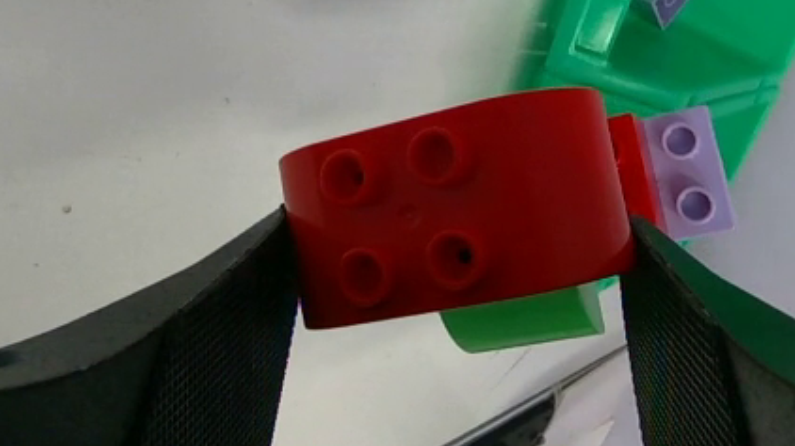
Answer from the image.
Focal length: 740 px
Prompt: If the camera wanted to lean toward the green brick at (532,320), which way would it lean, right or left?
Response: Right

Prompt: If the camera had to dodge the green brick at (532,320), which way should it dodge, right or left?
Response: Left

